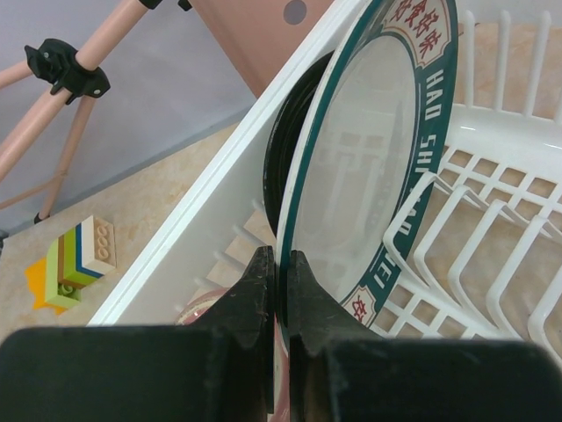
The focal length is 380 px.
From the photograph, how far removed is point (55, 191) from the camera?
0.51 meters

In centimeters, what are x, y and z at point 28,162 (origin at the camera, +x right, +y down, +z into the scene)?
(-31.3, -6.0, 46.6)

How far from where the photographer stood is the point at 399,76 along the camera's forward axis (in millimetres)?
193

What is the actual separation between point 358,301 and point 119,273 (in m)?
0.30

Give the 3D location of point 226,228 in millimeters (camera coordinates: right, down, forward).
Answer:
(-33, 11, 234)

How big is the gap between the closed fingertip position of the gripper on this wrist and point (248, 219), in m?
0.10

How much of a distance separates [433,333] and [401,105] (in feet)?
0.50

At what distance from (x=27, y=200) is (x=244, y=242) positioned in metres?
0.43

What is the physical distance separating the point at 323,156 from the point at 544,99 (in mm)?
186

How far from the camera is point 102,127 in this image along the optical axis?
18.57 inches

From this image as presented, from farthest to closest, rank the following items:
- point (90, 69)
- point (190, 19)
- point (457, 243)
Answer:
point (190, 19), point (90, 69), point (457, 243)

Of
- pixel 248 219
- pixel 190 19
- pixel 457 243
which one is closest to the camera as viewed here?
pixel 248 219

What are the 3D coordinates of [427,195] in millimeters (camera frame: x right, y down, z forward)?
(104, -11, 269)

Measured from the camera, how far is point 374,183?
8.69 inches

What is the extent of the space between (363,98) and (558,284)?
14.3 cm

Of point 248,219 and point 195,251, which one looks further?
point 248,219

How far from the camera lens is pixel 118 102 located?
0.45 meters

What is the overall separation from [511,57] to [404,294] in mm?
173

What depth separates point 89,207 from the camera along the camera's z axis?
0.51m

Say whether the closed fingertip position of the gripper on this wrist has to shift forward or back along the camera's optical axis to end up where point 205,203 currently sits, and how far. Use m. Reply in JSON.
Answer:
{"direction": "forward", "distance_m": 0.067}

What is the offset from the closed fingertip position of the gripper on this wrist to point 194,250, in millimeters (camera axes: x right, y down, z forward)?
(-51, 4, 74)

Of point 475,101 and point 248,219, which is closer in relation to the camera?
point 248,219

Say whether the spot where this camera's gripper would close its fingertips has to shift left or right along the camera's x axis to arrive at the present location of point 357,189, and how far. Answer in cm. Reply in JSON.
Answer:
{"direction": "right", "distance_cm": 4.2}

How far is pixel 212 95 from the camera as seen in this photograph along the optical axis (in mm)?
457

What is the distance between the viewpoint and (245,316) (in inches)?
3.23

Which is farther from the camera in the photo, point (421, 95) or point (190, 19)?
point (190, 19)

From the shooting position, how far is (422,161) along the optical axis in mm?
254
